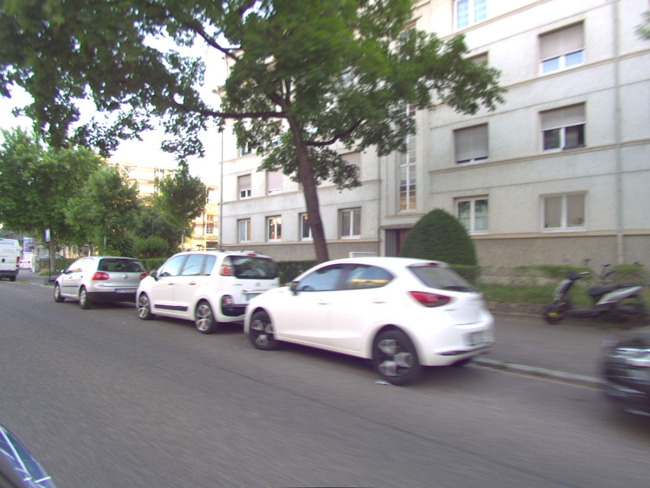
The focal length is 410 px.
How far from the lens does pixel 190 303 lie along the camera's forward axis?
8.11 m

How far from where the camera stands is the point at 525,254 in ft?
52.5

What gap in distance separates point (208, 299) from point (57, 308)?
6.88m

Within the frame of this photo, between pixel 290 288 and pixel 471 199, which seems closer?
pixel 290 288

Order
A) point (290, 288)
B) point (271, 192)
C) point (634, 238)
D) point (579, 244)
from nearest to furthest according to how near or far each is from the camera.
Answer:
point (290, 288) < point (634, 238) < point (579, 244) < point (271, 192)

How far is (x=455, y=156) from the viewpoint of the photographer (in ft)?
59.9

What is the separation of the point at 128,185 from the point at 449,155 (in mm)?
19446

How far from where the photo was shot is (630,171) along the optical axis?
13790 millimetres

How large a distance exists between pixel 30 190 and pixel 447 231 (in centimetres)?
3068

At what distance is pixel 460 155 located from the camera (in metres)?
18.1

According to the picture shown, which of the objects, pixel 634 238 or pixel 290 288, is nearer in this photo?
pixel 290 288

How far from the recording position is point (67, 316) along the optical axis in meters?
9.99

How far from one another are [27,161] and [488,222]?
30519mm

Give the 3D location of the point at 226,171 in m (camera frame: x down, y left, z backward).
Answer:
(-5.22, 7.28, -30.03)

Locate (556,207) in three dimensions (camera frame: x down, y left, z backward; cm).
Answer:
(-138, -891, -1542)

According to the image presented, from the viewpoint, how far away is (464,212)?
18.5 m

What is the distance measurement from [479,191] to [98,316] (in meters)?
14.7

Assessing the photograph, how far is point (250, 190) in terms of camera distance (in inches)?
1102

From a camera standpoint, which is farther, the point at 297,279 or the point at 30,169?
the point at 30,169

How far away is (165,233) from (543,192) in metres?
43.1

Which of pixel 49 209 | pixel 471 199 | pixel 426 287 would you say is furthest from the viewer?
pixel 49 209

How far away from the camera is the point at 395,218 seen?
66.2 ft

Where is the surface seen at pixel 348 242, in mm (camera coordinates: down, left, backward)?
(-67, -1283, -21939)
